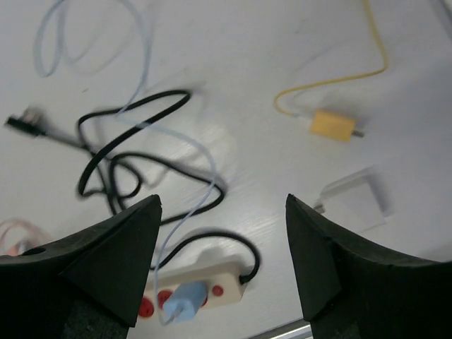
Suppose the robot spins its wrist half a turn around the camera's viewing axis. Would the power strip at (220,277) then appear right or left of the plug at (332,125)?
right
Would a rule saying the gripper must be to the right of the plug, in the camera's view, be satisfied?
no
